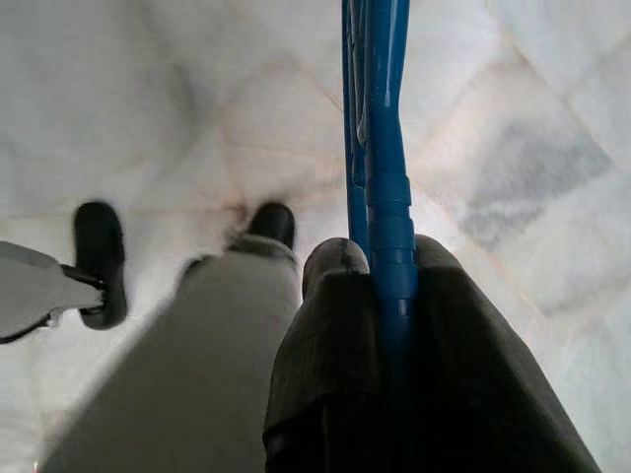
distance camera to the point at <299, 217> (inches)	23.5
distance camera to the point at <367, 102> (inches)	3.4
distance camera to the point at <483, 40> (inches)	22.5
